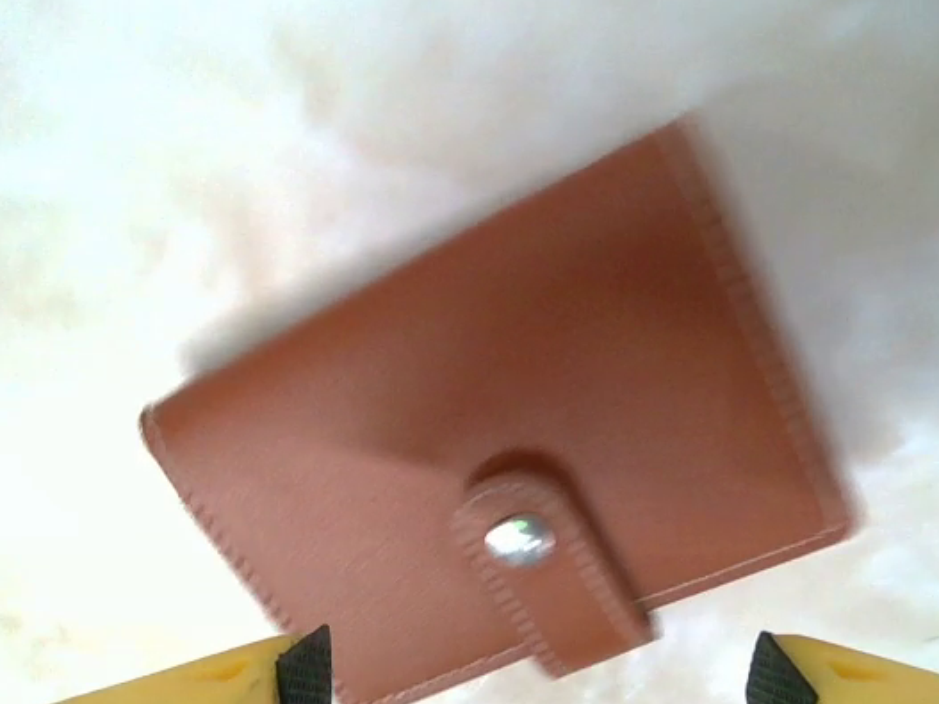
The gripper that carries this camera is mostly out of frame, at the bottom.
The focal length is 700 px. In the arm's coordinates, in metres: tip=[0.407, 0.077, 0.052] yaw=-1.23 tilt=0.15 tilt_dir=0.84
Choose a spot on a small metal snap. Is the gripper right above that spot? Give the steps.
Small metal snap: pixel (521, 539)
Going straight down, the gripper lands at: (549, 562)
Offset right in the picture ≈ -0.005 m
Offset up in the picture ≈ 0.005 m
Picture right, in the arm's axes = (cos(yaw), sin(yaw)) = (cos(-1.23), sin(-1.23)) = (0.334, -0.942)
Picture up, in the arm's axes = (-sin(yaw), cos(yaw)) = (0.942, 0.334)
Move = offset right * picture right + offset up * picture up = -0.005 * (0.334, -0.942) + 0.005 * (0.942, 0.334) = (0.003, 0.006) m
Target = tip + move = (0.407, 0.077) + (0.003, 0.006) = (0.410, 0.083) m
Distance to move = sqrt(0.003^2 + 0.006^2) = 0.007 m
Lined up (within 0.02 m)? 0.007 < 0.02, so yes
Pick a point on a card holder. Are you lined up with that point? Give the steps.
Card holder: pixel (499, 487)
Going straight down, the gripper lands at: (549, 562)
Offset right in the picture ≈ -0.008 m
Offset up in the picture ≈ 0.013 m
Picture right, in the arm's axes = (cos(yaw), sin(yaw)) = (cos(-1.23), sin(-1.23)) = (0.334, -0.942)
Picture up, in the arm's axes = (-sin(yaw), cos(yaw)) = (0.942, 0.334)
Move = offset right * picture right + offset up * picture up = -0.008 * (0.334, -0.942) + 0.013 * (0.942, 0.334) = (0.010, 0.012) m
Target = tip + move = (0.407, 0.077) + (0.010, 0.012) = (0.417, 0.089) m
Distance to move = sqrt(0.010^2 + 0.012^2) = 0.016 m
Lined up (within 0.02 m)? 0.016 < 0.02, so yes
